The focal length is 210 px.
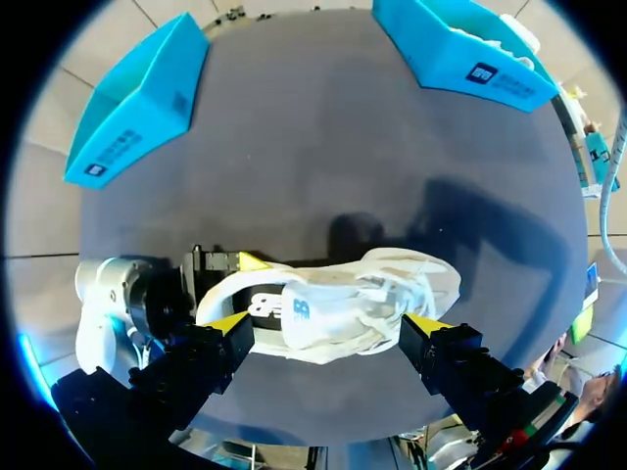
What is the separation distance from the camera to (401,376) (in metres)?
0.257

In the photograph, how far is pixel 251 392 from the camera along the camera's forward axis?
0.857ft

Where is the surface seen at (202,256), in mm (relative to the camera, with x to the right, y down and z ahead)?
(-145, 18, 207)

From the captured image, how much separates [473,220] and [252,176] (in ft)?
1.079

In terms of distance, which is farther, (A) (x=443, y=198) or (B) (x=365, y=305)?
(A) (x=443, y=198)

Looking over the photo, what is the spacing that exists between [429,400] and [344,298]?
0.309 m

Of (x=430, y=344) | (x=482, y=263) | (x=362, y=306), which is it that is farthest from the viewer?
(x=482, y=263)

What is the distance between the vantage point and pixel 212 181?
26.1cm

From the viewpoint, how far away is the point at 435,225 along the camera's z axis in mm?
256

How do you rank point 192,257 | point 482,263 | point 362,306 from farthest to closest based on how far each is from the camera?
point 482,263 > point 192,257 > point 362,306

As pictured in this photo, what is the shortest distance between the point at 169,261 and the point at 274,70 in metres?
0.371

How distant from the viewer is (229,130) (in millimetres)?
261

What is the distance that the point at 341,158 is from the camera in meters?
0.258

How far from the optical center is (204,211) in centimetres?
26.1

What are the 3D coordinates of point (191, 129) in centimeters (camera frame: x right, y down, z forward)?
(-23.6, -19.3, 26.2)

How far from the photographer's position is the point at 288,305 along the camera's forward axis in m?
0.163

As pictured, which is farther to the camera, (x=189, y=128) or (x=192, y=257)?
(x=189, y=128)

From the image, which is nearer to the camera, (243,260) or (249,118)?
(243,260)

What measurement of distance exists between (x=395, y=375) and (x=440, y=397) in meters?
0.129

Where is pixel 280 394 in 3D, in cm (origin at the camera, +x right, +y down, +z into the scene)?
(-7.6, 24.8, 26.0)

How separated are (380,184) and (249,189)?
17.6 cm

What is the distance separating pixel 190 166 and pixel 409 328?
35.2 centimetres

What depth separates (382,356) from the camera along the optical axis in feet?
0.845
